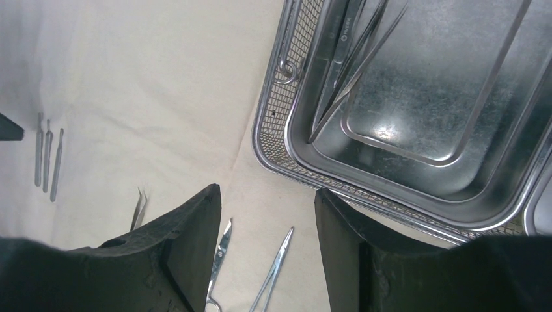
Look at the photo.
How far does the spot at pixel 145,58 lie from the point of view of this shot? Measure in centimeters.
34.7
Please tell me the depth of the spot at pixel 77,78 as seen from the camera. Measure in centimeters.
40.5
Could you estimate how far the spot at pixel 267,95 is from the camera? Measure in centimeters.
20.7
